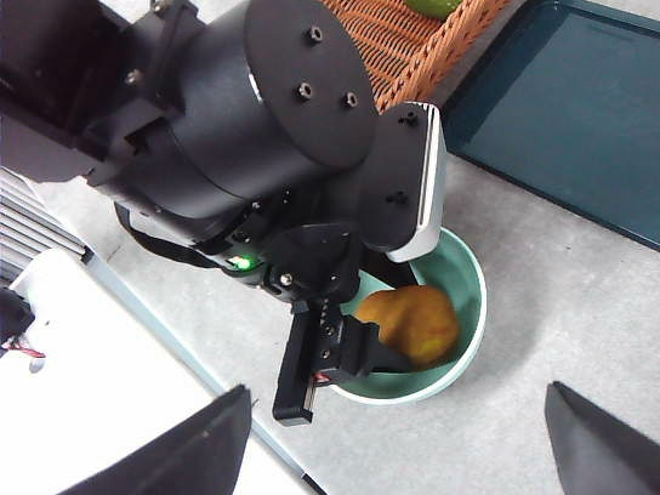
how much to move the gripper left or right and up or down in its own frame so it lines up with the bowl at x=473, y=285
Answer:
Go 46mm right and 59mm down.
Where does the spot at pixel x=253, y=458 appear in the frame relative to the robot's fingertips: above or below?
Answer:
The spot at pixel x=253, y=458 appears below the robot's fingertips in the frame.
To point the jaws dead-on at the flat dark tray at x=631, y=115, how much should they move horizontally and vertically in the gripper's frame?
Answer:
The gripper should go 166mm right and 33mm up.
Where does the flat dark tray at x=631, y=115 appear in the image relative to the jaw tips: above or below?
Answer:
The flat dark tray at x=631, y=115 appears above the jaw tips in the image.
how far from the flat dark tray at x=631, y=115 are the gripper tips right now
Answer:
The flat dark tray at x=631, y=115 is 344mm away.
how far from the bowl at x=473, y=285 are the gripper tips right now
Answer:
The bowl at x=473, y=285 is 220mm away.
